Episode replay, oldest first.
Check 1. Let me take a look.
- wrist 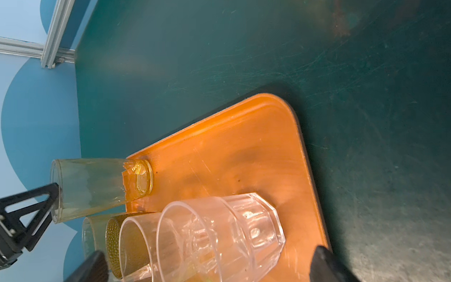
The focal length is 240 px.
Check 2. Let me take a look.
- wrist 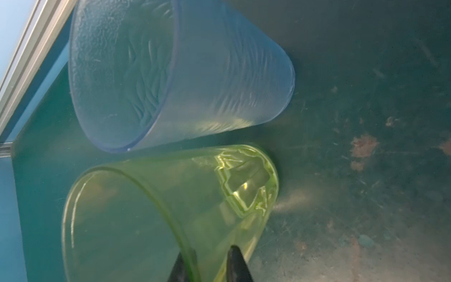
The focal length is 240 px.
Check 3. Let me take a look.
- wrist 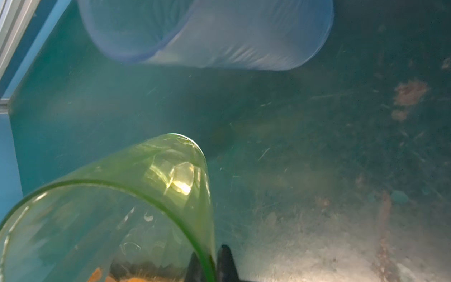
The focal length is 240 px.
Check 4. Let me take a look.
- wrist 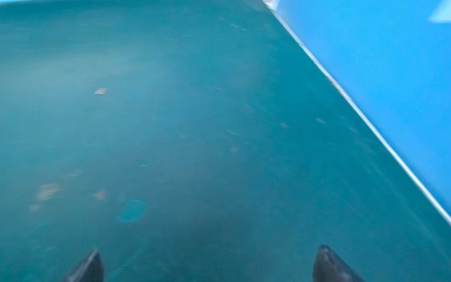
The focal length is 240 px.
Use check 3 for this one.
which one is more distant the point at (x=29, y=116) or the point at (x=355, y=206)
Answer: It's the point at (x=29, y=116).
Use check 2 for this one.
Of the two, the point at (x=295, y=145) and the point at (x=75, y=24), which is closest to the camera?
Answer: I'd say the point at (x=75, y=24).
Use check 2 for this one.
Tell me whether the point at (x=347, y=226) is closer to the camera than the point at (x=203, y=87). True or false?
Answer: False.
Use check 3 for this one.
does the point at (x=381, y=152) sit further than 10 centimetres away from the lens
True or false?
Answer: True.
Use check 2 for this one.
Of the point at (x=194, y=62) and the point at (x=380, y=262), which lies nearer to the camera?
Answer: The point at (x=194, y=62).
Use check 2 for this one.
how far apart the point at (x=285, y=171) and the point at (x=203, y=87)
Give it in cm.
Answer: Somewhere around 13.3 centimetres.
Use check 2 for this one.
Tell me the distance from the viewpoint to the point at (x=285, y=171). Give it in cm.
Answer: Somewhere near 20.6 centimetres.
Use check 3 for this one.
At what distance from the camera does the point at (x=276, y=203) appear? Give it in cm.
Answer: The depth is 21.2 centimetres.
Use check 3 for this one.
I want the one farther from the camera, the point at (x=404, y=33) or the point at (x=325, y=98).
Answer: Farther: the point at (x=325, y=98)
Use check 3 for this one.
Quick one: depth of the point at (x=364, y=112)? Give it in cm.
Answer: I'd say 16.8 centimetres.
